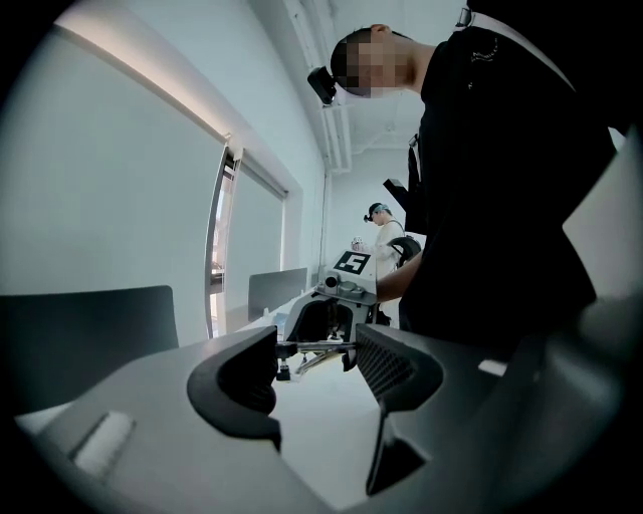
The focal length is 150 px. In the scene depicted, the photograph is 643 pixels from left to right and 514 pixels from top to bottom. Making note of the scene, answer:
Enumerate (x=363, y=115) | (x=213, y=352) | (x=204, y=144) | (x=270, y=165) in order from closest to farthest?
1. (x=213, y=352)
2. (x=204, y=144)
3. (x=270, y=165)
4. (x=363, y=115)

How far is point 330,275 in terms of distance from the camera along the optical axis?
245mm

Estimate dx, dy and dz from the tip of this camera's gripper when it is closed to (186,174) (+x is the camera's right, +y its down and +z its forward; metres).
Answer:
(-0.520, -0.360, 0.323)

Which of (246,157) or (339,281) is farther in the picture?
(246,157)

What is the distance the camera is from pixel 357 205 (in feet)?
7.93

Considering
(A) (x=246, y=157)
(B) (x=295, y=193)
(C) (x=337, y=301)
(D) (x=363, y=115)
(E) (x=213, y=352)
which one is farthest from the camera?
(D) (x=363, y=115)

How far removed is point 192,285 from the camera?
0.53 meters

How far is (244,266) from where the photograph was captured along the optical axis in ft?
2.91

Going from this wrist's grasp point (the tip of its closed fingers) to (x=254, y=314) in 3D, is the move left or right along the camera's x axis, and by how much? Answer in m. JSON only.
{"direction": "left", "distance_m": 0.324}

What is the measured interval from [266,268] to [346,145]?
1990mm

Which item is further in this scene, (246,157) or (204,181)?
(246,157)

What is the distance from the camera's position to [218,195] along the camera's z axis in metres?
0.63

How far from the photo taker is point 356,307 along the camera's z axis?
0.21 metres

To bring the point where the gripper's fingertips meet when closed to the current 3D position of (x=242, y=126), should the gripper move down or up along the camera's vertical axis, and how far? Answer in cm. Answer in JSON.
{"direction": "up", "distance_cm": 72.5}

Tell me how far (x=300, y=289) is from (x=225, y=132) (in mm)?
1130

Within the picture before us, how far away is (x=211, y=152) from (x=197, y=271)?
1.749 ft

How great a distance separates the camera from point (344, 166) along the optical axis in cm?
232.9

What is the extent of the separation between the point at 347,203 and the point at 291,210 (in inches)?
55.01

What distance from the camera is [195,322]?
532 mm

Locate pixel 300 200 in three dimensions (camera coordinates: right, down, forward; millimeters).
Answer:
(-163, -481, 1322)

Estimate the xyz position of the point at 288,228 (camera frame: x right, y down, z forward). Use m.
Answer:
(-0.271, -0.225, 1.339)

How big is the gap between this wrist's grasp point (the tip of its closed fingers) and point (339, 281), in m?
0.14

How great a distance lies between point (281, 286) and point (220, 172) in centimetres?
71.4

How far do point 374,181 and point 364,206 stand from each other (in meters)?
0.49

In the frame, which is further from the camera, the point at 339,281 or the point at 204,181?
the point at 204,181

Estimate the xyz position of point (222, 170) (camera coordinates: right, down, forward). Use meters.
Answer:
(-0.480, -0.416, 0.625)

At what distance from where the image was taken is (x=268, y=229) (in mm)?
1095
